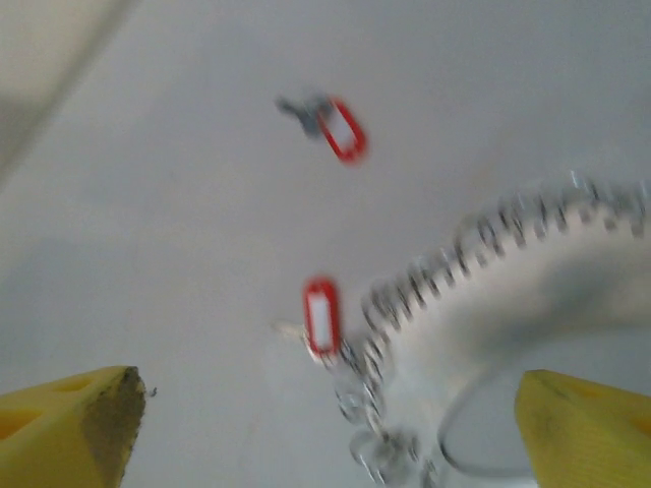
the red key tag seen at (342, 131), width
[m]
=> 0.022 m or so.
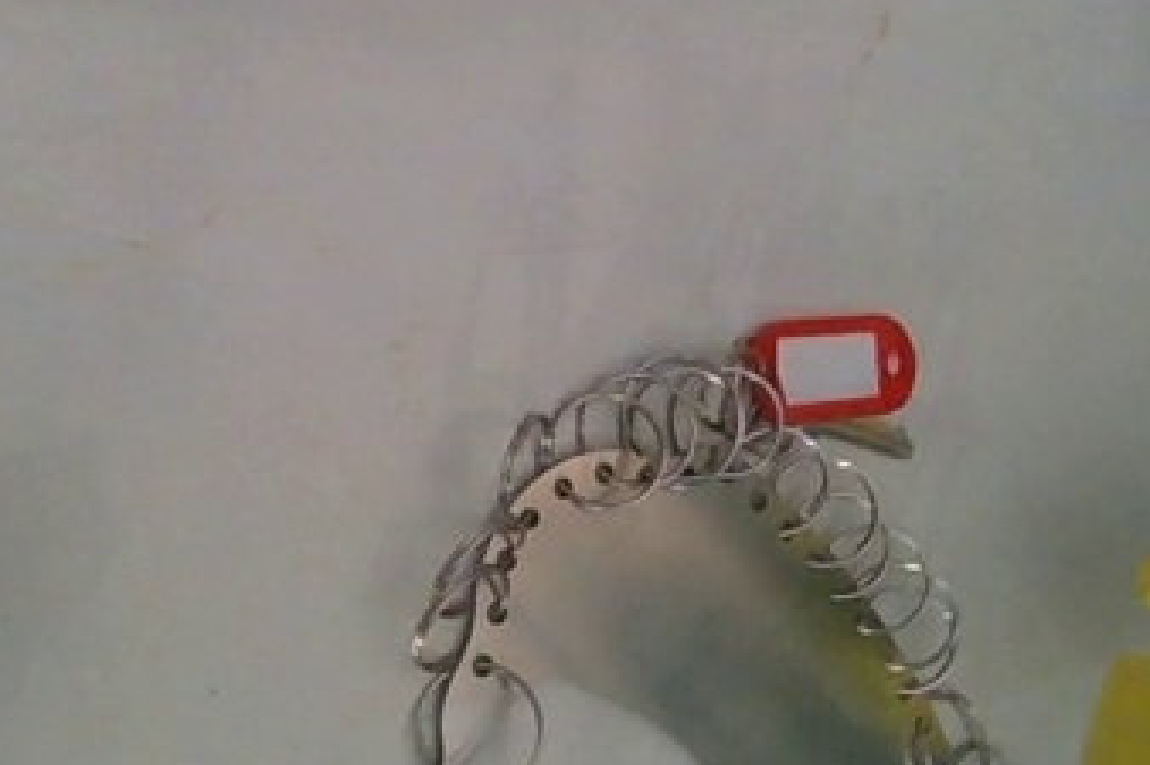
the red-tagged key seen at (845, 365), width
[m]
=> 0.023 m or so.
